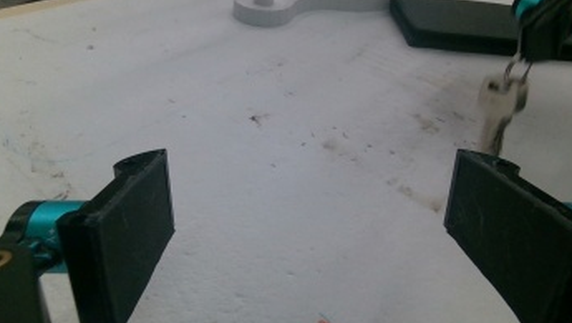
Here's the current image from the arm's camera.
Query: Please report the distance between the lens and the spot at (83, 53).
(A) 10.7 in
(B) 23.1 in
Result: A
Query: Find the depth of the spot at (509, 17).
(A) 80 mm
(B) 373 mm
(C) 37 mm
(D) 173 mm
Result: B
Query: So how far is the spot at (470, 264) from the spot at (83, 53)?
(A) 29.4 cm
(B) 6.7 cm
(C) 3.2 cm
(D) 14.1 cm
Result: A
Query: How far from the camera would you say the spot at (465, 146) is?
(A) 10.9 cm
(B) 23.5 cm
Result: B
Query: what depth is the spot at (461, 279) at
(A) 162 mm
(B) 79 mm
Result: A
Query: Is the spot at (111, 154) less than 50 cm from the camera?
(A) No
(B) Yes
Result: B
